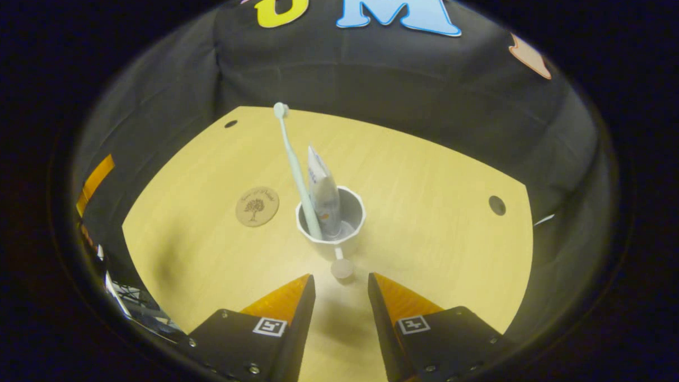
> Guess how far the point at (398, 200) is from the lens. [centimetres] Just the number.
32.5
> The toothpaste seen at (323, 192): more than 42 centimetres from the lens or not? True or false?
false
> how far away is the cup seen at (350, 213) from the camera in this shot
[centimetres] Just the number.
24.3
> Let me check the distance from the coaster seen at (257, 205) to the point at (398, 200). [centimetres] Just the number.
27.2
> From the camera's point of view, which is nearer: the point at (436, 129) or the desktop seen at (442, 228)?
desktop seen at (442, 228)
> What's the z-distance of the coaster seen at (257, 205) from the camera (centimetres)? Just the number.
32.3
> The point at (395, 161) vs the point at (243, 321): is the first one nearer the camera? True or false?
false
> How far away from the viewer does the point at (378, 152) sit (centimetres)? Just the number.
42.4
